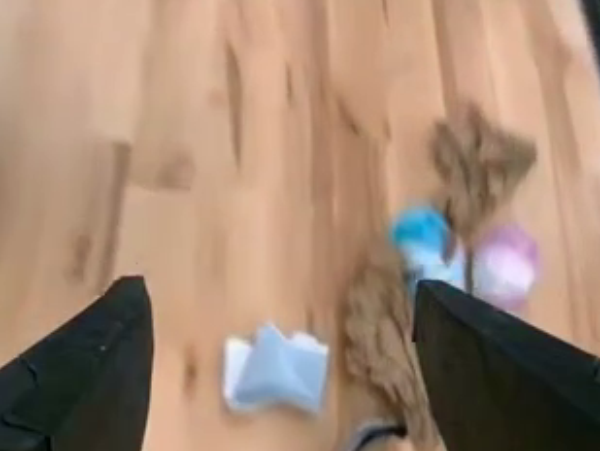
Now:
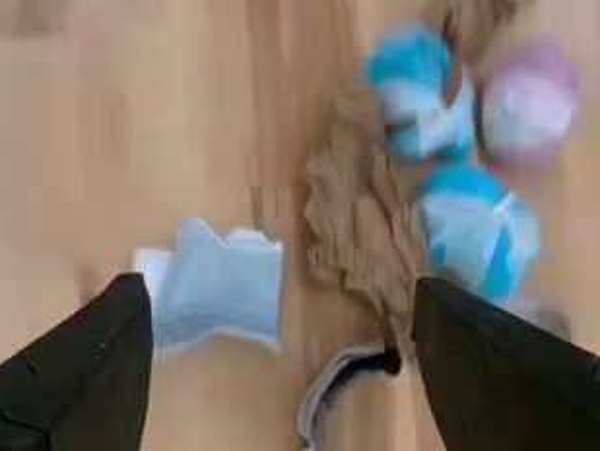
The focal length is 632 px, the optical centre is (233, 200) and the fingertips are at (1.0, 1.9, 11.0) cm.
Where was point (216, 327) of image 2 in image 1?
[276, 402]
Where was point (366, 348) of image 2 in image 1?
[383, 423]
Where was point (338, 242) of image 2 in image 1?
[367, 348]
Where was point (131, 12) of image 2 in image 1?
[234, 181]
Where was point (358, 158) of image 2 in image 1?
[383, 292]
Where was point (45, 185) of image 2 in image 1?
[168, 289]
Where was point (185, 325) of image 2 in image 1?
[255, 399]
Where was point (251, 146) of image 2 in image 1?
[309, 280]
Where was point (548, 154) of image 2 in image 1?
[517, 305]
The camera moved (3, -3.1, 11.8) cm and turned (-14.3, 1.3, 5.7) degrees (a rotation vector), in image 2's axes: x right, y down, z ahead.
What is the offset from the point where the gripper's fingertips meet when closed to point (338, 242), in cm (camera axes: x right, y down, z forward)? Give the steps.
Same point in image 1: (367, 348)
Lens distortion: small
With the camera's turn undone = (367, 348) rotated by (14.3, -1.3, -5.7) degrees = (355, 175)
Disparity in y = 175 - 242 = -67 px
Pixels from centre = 175 - 200 = -25 px
Depth = (focal length * move down - pixels from centre * move ahead) / disparity = (632 * (-3.1) - (-25) * 11.8) / (-67) = (-1959.2 - (-295)) / (-67) = -1664.2 / (-67) = 24.8 cm
Right of the camera = (x - centre x) * depth / focal length = (338 - 233) * 24.8 / 632 = 4.1 cm
Down from the camera = (y - centre y) * depth / focal length = (242 - 200) * 24.8 / 632 = 1.6 cm
From the fingertips = (right, down, depth) - fingertips = (4.1, 1.6, 24.8) - (1.0, 1.9, 11.0) = (3.1, -0.3, 13.8) cm
Between the fingers? no
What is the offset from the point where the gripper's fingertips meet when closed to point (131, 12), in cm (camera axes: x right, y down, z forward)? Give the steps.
Same point in image 1: (234, 181)
Lens distortion: small
With the camera's turn undone = (234, 181) rotated by (14.3, -1.3, -5.7) degrees = (209, 19)
Disparity in x = 209 - 131 = 78 px
Pixels from centre = 209 - 233 = -24 px
Depth = (focal length * move right - pixels from centre * move ahead) / disparity = (632 * 3 - (-24) * 11.8) / 78 = (1896 - (-283.2)) / 78 = 2179.2 / 78 = 27.9 cm
Right of the camera = (x - centre x) * depth / focal length = (131 - 233) * 27.9 / 632 = -4.5 cm
Down from the camera = (y - centre y) * depth / focal length = (12 - 200) * 27.9 / 632 = -8.3 cm
From the fingertips = (right, down, depth) - fingertips = (-4.5, -8.3, 27.9) - (1.0, 1.9, 11.0) = (-5.5, -10.2, 16.9) cm
Between the fingers? no
